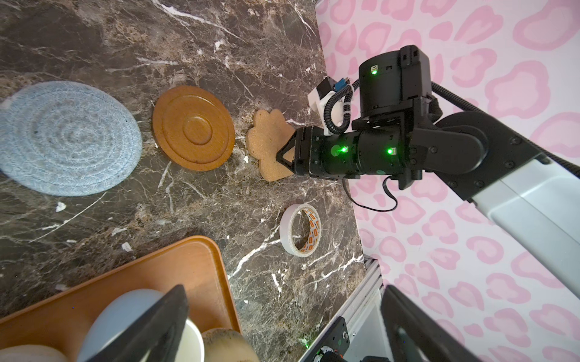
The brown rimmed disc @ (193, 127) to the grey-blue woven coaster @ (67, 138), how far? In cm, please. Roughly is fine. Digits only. 12
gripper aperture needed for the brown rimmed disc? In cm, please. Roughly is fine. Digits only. 11
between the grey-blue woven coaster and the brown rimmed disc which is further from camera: brown rimmed disc
